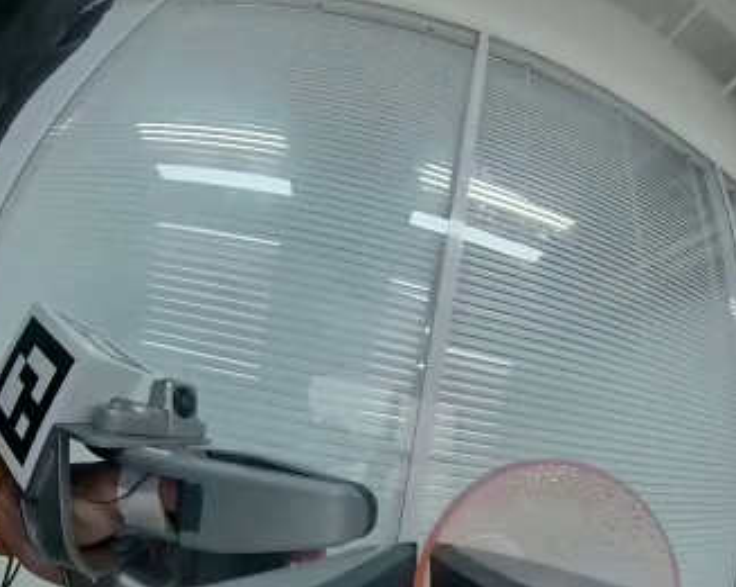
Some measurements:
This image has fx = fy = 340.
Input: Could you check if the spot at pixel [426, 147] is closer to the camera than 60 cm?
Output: no
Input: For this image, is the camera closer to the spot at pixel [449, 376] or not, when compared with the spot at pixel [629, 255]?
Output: yes
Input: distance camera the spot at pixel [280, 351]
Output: Looks like 62.2 cm.
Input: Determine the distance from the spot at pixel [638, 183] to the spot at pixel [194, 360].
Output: Best guess: 128.2 cm.
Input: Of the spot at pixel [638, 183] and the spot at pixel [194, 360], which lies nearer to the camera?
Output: Looks like the spot at pixel [194, 360].
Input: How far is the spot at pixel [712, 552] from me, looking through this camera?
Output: Looks like 47.8 cm.
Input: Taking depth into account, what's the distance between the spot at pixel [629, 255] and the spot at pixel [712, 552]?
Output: Straight line: 93.9 cm.
